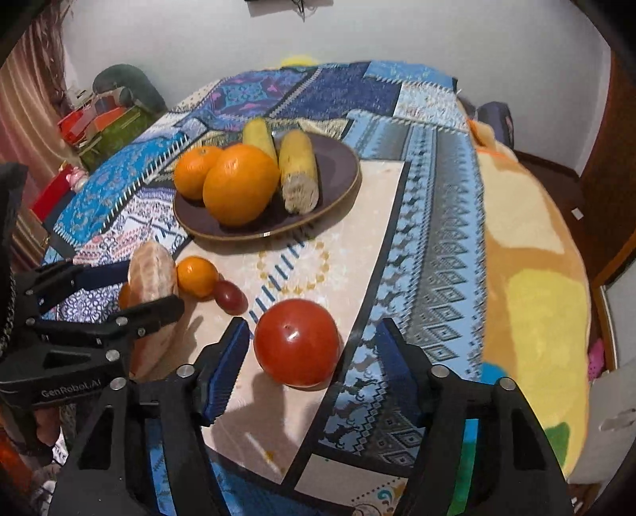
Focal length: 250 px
What's nearer the camera in this picture, the point at (282, 434) or the point at (483, 208)? Tell me briefly.
The point at (282, 434) is closest.
Is the camera closer to the point at (242, 89) than to the point at (237, 306)?
No.
Which has the larger distance to the camera, the point at (349, 126) or the point at (270, 168)? Tell me briefly.
Probably the point at (349, 126).
Tell me the distance between the camera and the point at (214, 102). (in centimetres) Tell me briefly.
The camera is 37.7 cm from the point at (214, 102).
